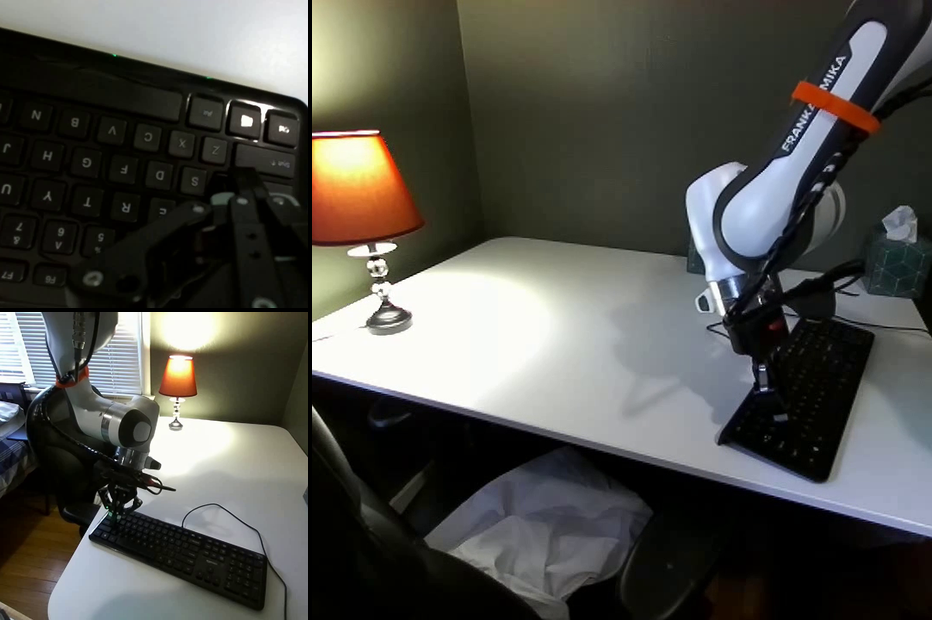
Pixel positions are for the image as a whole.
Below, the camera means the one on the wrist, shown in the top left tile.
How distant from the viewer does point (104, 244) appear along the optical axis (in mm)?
161

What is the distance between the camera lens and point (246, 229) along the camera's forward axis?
0.099 meters

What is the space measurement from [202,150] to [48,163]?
8.0cm

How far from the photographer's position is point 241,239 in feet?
0.306

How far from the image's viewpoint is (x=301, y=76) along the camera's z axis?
202 mm

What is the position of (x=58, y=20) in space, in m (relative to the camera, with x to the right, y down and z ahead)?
(-0.055, -0.078, 0.190)

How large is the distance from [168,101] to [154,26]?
5.6 cm

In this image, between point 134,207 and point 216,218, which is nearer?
point 216,218

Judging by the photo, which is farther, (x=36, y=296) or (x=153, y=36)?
(x=153, y=36)

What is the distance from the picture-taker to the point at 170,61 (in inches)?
7.65

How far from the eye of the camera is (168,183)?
167 millimetres

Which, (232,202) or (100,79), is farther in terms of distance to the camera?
(100,79)

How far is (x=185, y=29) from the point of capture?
0.198 meters

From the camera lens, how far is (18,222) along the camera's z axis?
6.24 inches

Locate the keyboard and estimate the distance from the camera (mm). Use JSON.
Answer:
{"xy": [48, 156], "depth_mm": 164}

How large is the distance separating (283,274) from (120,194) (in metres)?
0.095

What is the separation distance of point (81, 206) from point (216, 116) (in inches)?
3.44

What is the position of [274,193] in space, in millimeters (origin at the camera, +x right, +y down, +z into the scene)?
(68, 22, 173)
